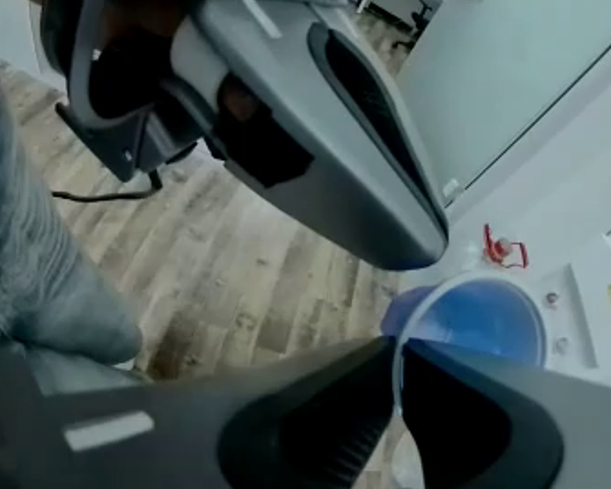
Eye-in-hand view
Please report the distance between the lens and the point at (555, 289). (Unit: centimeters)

Around 45.2 centimeters.

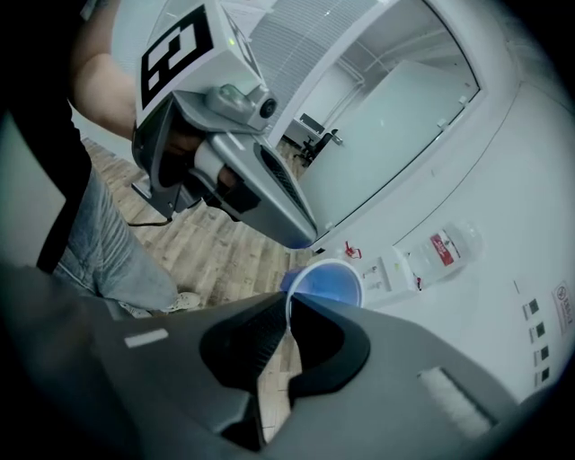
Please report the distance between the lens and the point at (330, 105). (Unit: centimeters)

Around 296.0 centimeters.

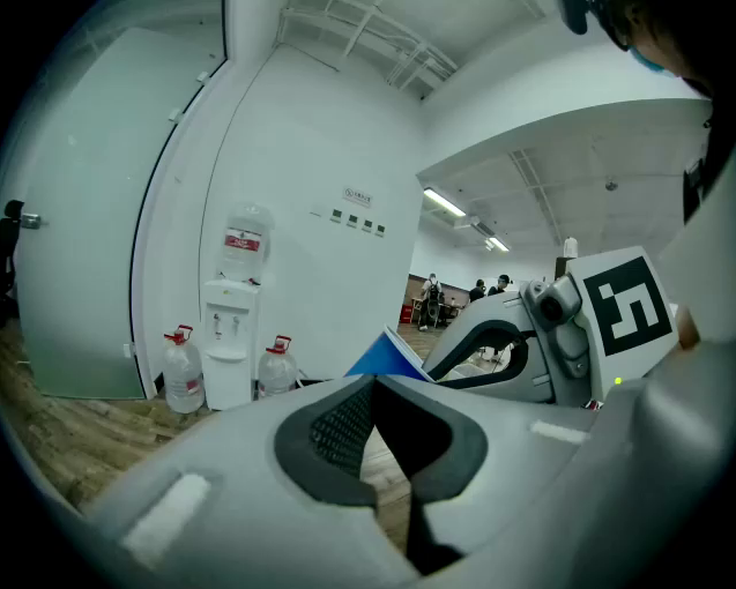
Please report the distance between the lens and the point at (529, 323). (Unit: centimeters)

Around 10.4 centimeters.

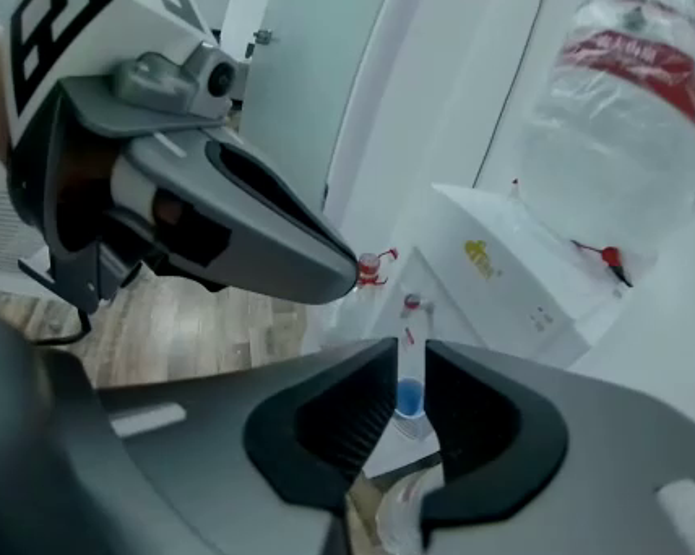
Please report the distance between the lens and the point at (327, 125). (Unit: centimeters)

Around 68.6 centimeters.

